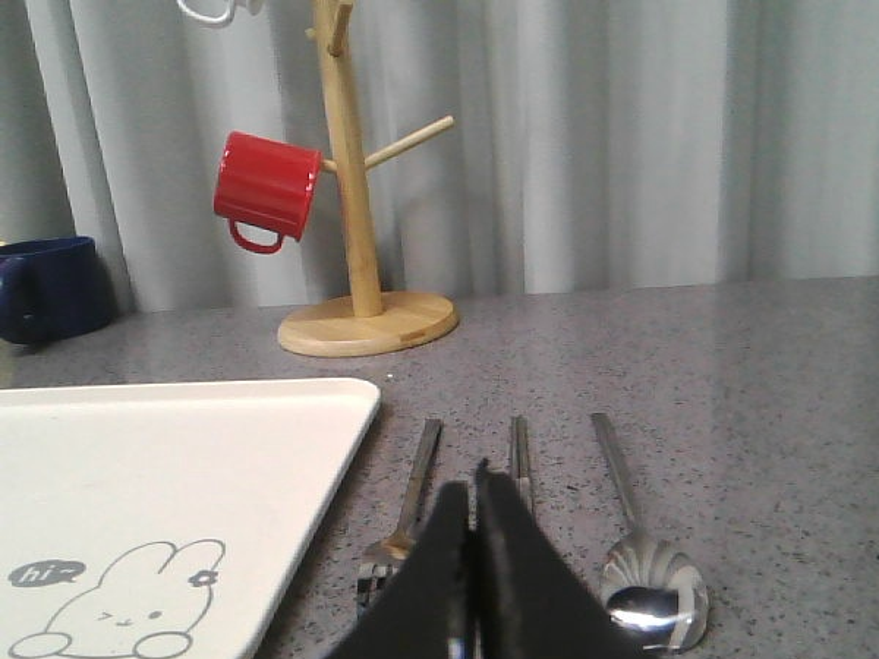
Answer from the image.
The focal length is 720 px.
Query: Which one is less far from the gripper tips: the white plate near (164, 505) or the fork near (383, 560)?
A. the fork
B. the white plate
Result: A
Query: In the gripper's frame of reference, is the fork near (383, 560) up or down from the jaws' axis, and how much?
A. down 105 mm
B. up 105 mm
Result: A
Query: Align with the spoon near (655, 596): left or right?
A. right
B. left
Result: A
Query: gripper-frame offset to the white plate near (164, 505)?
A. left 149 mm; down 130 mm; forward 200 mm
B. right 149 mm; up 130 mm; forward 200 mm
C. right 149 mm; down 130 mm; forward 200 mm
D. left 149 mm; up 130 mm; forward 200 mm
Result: A
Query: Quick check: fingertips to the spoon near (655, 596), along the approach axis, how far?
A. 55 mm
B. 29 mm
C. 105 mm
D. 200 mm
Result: C
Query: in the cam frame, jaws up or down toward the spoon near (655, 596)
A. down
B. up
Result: A
